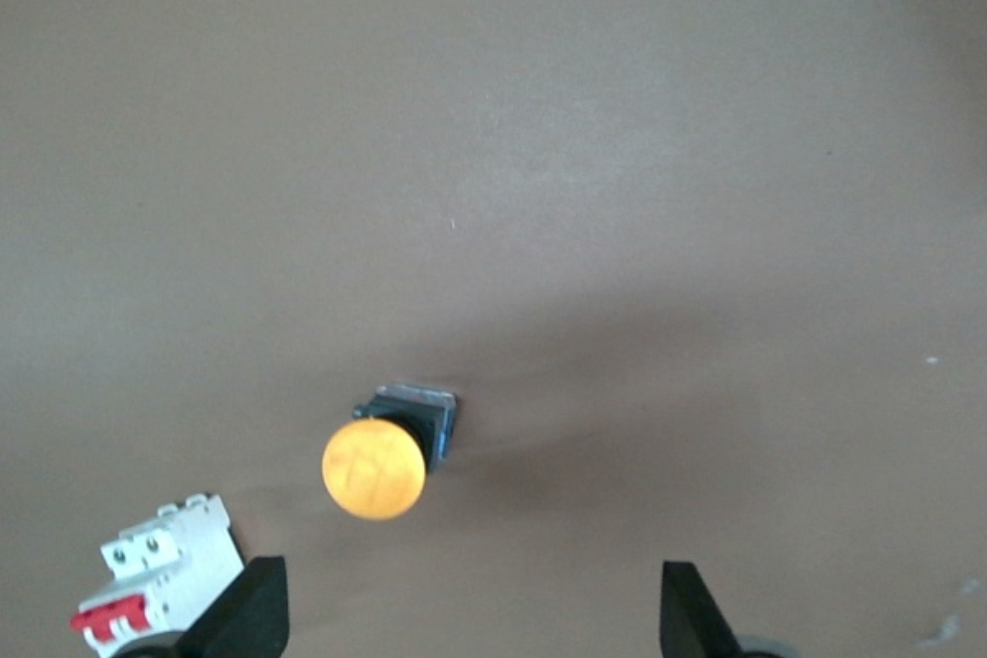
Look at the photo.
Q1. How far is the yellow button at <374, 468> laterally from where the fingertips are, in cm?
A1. 4.4 cm left

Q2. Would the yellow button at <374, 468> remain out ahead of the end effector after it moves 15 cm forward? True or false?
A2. false

